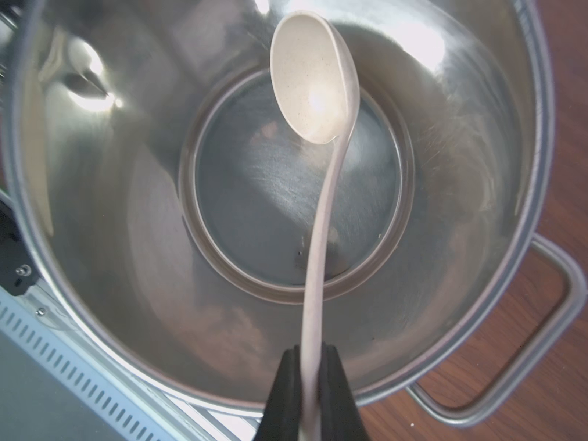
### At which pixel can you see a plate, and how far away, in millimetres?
Not visible.

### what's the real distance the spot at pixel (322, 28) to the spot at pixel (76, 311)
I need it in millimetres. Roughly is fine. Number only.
195

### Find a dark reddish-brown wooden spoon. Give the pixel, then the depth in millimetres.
Dark reddish-brown wooden spoon not visible.

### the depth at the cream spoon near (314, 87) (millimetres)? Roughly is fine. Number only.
166

